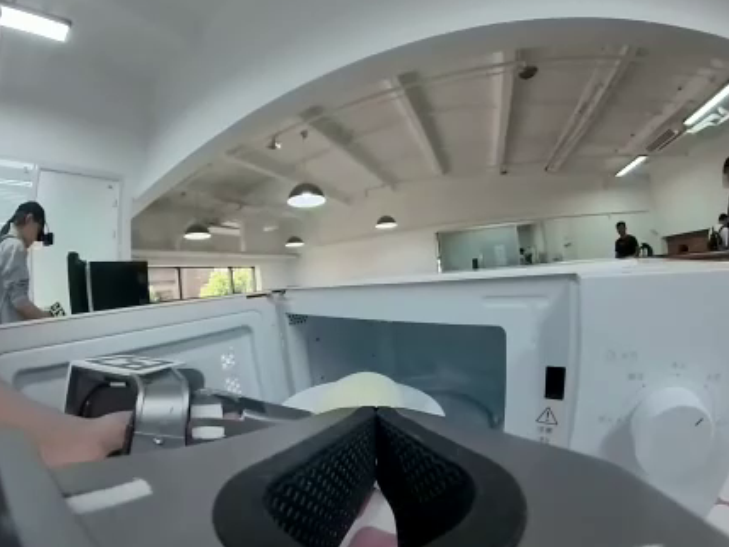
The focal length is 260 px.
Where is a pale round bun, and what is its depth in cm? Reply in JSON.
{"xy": [356, 391], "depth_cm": 22.2}
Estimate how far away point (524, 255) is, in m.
4.779
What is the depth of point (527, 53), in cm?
198.5
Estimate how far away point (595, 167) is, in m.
4.198
